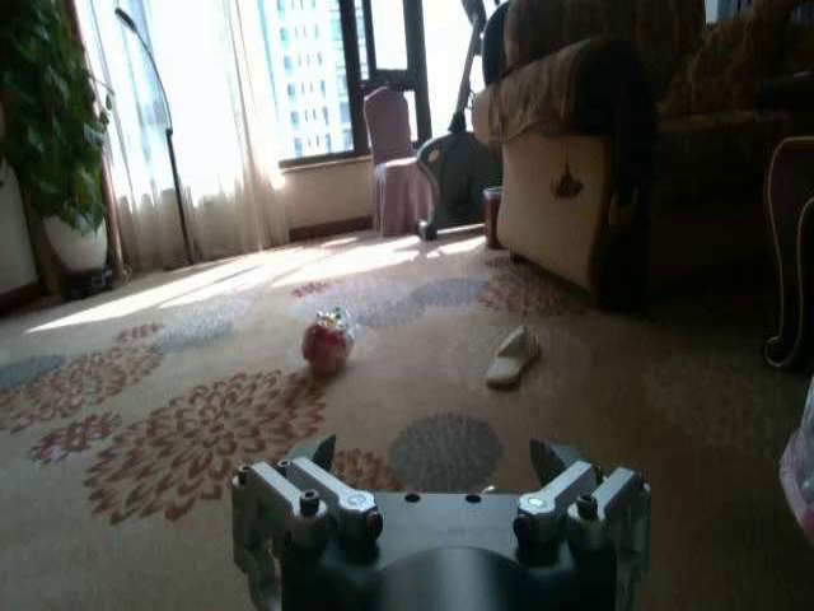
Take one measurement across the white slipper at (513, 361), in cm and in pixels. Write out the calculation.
Actual size ≈ 9.7 cm
Opposite edges: (498, 348), (524, 370)
Apparent size = √((524 - 498)² + (370 - 348)²) = 34 px
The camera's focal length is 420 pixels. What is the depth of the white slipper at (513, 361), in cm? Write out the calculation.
Distance = focal length × actual size / apparent size = 420 × 9.7 / 34 = 119.8 cm
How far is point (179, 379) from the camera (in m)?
1.37
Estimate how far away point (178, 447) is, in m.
1.02
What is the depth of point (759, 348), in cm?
108.3
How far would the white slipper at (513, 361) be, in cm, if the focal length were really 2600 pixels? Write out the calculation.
Distance = focal length × actual size / apparent size = 2600 × 9.7 / 34 = 741.8 cm
